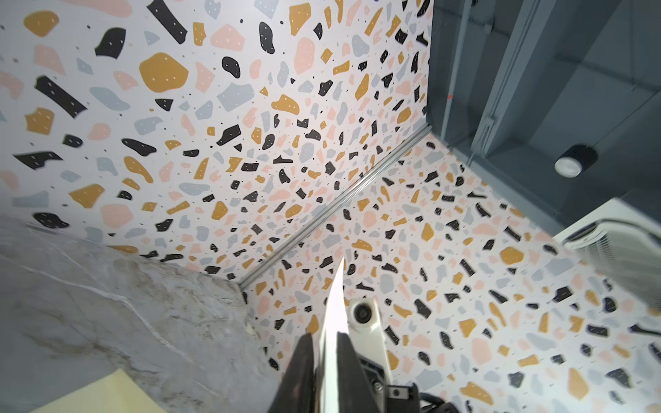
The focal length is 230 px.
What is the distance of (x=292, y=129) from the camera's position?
0.59 meters

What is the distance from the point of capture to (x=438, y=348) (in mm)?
683

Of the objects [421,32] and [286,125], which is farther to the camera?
[421,32]

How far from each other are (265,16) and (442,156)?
0.74m

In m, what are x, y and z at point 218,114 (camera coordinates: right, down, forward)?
(-0.219, -0.195, 0.468)

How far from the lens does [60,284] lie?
0.37 meters

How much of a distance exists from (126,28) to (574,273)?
1.13m

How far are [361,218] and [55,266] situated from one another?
77.6cm

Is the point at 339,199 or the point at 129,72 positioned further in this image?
the point at 339,199

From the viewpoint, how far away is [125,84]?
361 millimetres

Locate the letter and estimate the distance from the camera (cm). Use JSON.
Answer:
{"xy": [334, 314], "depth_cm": 10.9}

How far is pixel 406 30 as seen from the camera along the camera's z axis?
59.4 centimetres

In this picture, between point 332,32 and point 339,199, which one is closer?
point 332,32

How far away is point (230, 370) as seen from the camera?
0.56 metres

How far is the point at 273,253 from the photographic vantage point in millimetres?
902

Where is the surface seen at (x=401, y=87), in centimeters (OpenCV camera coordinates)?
(23.6, -37.8, 72.0)

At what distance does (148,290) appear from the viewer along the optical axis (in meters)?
0.51
